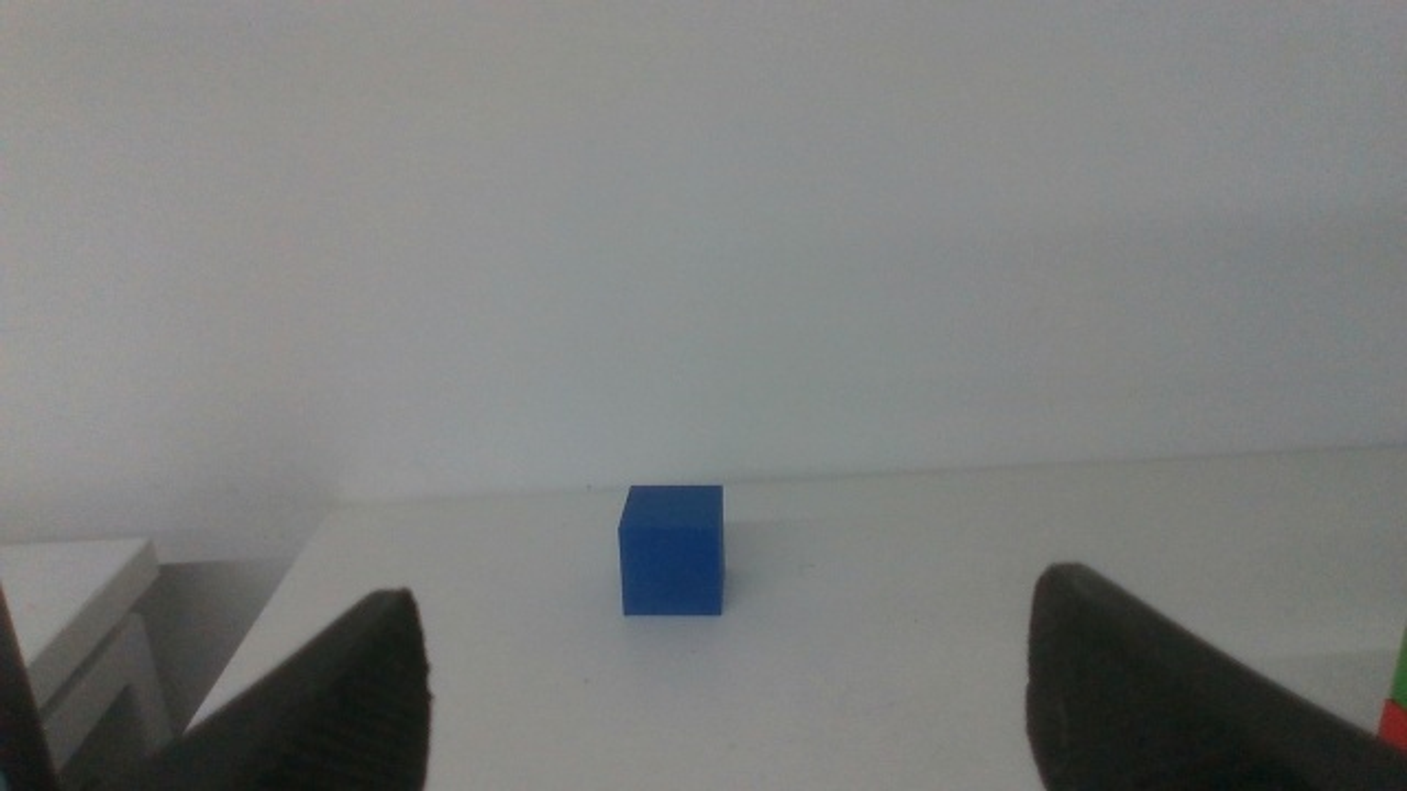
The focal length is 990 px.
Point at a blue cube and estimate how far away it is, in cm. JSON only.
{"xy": [673, 548], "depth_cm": 50.1}
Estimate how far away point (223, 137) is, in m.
0.587
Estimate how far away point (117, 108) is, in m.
0.579
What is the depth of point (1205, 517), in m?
0.598
